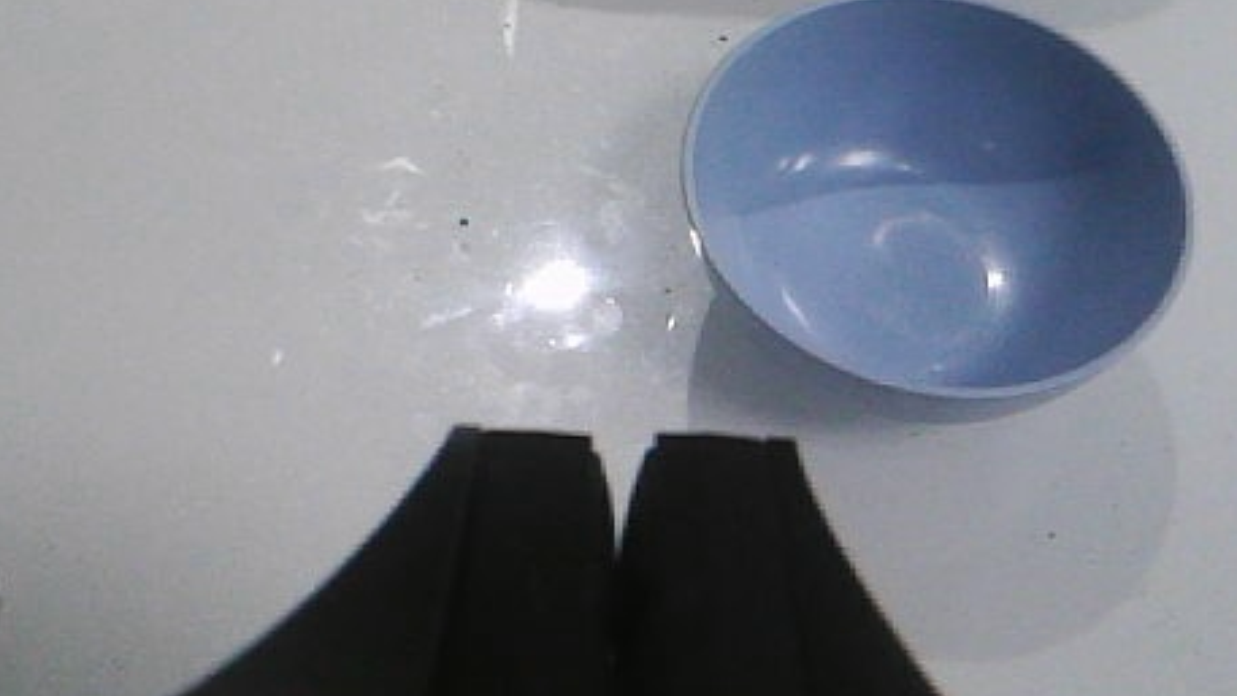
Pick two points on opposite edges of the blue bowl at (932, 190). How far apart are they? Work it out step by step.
Actual size ~ 13.2 cm
Edge pixels: (700, 101), (1173, 290)
Size in the image = sqrt((1173 - 700)**2 + (290 - 101)**2) = 509 px
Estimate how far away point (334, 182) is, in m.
0.421
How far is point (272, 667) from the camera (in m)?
0.079
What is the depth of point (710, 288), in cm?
40.1
